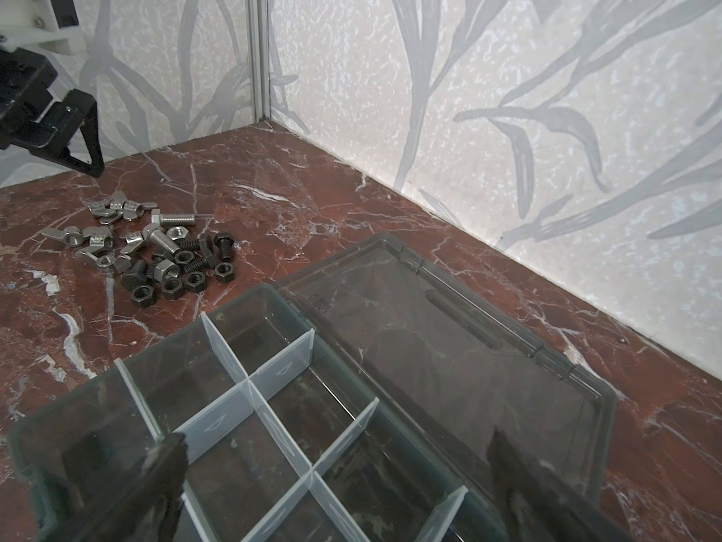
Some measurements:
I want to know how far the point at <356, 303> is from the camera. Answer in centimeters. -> 35.5 cm from the camera.
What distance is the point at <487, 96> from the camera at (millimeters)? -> Looks like 433 mm.
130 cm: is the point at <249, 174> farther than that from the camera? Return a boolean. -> False
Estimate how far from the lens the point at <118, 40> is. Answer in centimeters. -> 46.3 cm or so.
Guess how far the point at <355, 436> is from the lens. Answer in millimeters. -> 246 mm or so.
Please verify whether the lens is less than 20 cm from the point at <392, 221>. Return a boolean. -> False
